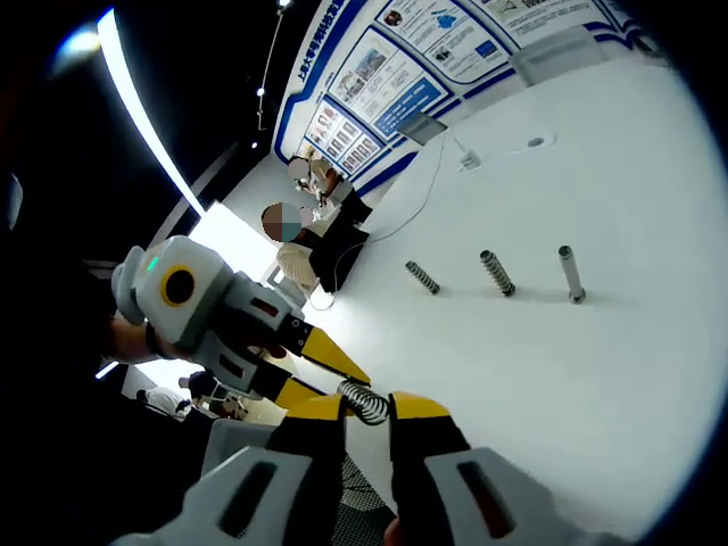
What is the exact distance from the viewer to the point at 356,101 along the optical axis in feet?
7.268

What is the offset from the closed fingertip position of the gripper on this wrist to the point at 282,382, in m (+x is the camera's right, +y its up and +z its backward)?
(-0.057, 0.000, -0.005)

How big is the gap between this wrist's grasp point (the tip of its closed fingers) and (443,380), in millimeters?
120

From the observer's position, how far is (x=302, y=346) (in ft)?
0.465

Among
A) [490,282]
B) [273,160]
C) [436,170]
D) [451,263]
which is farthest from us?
[273,160]

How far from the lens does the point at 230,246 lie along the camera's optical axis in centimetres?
378.0

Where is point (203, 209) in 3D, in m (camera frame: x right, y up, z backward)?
(-2.907, 1.263, -3.325)

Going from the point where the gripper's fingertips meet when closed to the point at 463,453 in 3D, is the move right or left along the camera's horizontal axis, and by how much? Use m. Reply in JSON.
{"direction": "right", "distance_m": 0.023}

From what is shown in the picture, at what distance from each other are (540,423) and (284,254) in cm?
123.3

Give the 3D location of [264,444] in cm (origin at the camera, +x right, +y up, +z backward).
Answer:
(-13.4, -20.9, -23.5)

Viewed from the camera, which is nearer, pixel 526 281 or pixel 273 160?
pixel 526 281

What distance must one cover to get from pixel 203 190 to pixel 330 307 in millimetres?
4497

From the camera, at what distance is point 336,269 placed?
2.147 ft

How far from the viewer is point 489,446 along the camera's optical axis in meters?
0.134

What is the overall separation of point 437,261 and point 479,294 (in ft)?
0.397

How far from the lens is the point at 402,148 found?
2581 millimetres

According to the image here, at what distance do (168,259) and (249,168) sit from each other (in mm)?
5151

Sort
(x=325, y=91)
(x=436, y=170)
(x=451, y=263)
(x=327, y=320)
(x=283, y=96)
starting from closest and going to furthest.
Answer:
(x=451, y=263) → (x=327, y=320) → (x=436, y=170) → (x=325, y=91) → (x=283, y=96)

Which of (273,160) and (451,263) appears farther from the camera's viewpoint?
(273,160)

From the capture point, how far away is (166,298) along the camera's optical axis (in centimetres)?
10.9

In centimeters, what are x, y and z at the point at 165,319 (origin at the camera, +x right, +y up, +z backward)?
(-13.1, -2.4, -11.2)

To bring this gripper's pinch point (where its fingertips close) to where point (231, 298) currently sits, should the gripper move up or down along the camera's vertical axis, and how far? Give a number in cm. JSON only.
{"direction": "up", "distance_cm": 4.9}

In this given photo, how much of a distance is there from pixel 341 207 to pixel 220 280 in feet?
7.676

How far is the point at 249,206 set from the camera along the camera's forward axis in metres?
4.050

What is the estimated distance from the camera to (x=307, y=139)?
10.914 ft

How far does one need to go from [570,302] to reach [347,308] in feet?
1.405

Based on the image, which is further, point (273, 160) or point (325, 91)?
point (273, 160)
